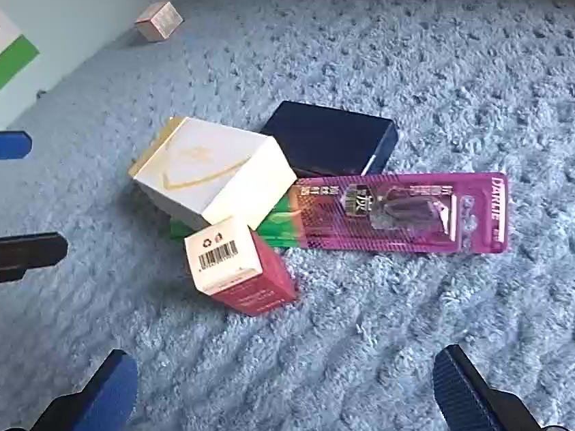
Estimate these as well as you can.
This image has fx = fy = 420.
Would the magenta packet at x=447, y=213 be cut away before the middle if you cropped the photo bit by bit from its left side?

no

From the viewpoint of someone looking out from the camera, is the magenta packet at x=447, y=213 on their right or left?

right

